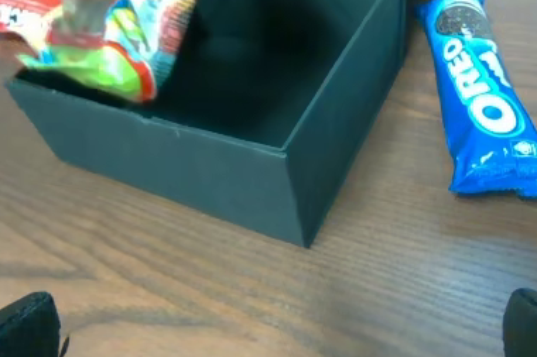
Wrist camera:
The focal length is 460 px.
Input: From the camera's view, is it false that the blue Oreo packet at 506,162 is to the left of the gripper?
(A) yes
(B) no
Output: (A) yes
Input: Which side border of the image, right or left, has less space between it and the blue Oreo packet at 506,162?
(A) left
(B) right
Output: (B) right
